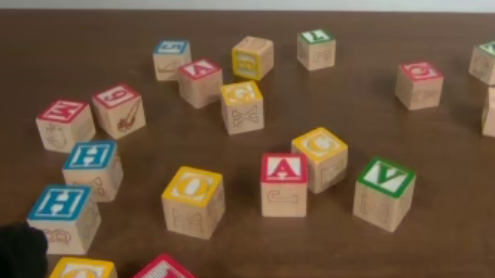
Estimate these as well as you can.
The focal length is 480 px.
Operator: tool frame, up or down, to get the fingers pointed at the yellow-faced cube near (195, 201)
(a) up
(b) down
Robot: (b)
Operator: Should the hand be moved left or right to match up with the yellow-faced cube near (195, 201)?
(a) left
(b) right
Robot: (a)
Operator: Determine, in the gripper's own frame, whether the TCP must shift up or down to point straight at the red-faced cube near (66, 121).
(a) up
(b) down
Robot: (b)
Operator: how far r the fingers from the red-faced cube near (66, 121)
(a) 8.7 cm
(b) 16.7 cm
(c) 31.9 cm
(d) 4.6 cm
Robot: (c)
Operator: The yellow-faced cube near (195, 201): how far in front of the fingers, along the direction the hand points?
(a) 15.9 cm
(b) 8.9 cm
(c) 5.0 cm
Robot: (a)
